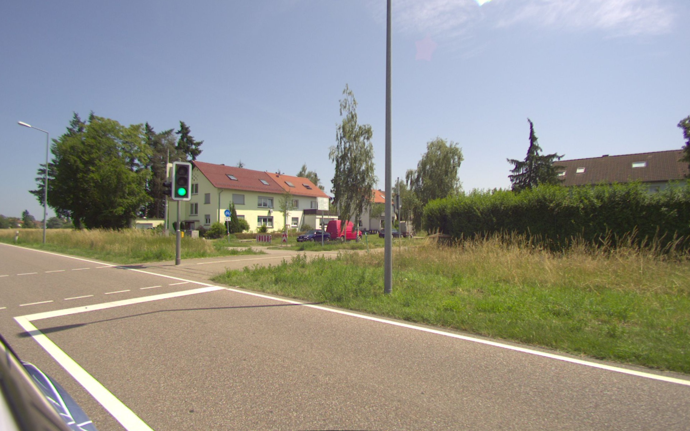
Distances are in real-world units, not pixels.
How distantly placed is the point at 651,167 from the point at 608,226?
1280 inches

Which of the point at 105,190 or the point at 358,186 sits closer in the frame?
the point at 358,186

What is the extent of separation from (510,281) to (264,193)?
45.6 metres

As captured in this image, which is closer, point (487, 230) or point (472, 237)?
point (487, 230)

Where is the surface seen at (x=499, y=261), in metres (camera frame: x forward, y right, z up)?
(10.00, 4.45, -1.27)

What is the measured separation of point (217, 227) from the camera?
143ft

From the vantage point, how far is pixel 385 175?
697cm

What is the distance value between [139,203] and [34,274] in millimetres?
43571

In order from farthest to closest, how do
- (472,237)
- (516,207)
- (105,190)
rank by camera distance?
(105,190)
(472,237)
(516,207)

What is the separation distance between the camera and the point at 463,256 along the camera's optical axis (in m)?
11.5

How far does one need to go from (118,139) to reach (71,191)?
10455 millimetres

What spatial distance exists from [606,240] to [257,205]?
43.1 m

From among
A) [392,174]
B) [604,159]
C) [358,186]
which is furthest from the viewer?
[604,159]

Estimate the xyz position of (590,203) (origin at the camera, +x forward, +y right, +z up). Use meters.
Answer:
(14.86, 10.39, 0.45)

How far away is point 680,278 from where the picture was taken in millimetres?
6811

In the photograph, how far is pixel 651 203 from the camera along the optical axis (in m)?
13.5

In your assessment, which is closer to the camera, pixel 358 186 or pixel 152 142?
pixel 358 186

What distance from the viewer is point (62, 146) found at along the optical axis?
5455cm

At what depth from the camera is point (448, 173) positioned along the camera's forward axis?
39.9m

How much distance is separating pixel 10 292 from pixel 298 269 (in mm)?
6900

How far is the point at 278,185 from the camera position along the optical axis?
5659cm

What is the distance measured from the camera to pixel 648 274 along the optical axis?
681 cm

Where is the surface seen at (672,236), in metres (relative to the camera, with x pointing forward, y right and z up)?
(13.02, 12.07, -0.80)
